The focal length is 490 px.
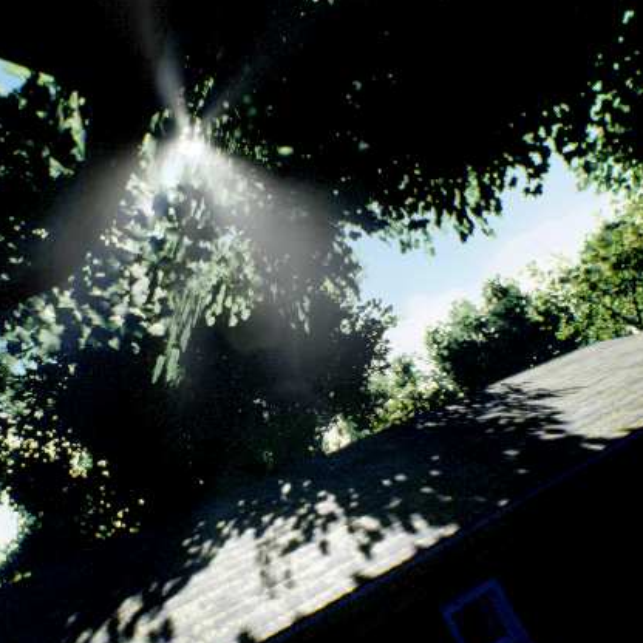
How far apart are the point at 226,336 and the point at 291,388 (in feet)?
16.1

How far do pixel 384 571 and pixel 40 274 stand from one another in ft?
14.5

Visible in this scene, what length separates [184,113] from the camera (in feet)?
16.9

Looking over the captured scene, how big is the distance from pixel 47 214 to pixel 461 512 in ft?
18.7

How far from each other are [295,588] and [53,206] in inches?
183

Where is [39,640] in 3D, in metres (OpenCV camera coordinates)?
(-3.60, 4.08, 5.62)

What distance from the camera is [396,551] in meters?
5.55

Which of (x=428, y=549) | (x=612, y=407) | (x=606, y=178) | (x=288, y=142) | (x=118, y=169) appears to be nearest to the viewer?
(x=118, y=169)

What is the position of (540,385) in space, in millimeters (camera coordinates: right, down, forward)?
(5559, 1720, 13409)

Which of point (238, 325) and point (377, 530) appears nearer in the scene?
point (377, 530)

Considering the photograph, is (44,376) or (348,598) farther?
(44,376)

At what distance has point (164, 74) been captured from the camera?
14.1 ft

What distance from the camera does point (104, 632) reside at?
536 centimetres

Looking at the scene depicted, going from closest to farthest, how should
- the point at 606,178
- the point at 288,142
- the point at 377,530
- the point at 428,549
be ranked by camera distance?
the point at 428,549
the point at 377,530
the point at 288,142
the point at 606,178

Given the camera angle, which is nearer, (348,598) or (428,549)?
(348,598)

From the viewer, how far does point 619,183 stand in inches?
508

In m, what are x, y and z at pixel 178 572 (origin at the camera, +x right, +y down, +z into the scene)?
(-2.10, 3.68, 6.75)

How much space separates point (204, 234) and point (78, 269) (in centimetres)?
210

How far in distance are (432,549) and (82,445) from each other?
2230cm

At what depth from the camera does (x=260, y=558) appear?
6.43 meters

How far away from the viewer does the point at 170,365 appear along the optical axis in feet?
28.4

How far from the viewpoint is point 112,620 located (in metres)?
5.66

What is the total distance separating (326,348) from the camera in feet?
91.3
